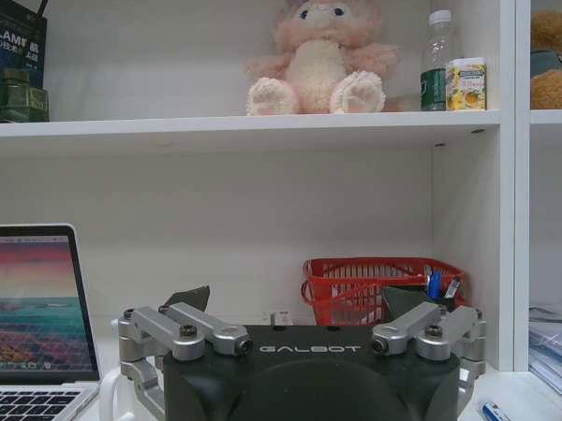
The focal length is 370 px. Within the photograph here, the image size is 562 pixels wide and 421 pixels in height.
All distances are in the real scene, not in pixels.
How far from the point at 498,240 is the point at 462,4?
1.236 ft

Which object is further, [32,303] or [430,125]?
[430,125]

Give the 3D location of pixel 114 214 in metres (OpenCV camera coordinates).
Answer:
(-0.335, 0.009, 0.737)

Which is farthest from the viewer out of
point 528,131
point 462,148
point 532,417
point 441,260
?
point 441,260

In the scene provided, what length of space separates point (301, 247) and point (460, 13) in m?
0.481

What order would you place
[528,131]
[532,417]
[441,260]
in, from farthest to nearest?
[441,260] → [528,131] → [532,417]

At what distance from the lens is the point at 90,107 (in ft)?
2.404

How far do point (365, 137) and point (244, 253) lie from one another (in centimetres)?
32.6

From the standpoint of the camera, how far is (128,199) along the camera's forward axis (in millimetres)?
735

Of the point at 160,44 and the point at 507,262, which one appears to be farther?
the point at 160,44

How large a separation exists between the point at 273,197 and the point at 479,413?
1.544ft

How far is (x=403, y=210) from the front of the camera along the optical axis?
718mm

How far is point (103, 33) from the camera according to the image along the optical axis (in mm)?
726

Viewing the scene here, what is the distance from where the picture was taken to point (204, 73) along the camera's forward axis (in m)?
0.722

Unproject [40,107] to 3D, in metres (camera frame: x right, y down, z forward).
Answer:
(-0.415, -0.179, 0.626)

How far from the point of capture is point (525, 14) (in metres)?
0.469

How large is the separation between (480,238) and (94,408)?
0.548 meters

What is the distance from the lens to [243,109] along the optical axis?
72.2 cm

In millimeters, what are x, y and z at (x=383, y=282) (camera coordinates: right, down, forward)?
(149, 104, 533)

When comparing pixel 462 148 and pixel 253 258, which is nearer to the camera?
pixel 462 148

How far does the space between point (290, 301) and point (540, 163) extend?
1.831 feet

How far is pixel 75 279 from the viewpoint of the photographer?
0.418 metres

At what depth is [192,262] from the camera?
2.411ft
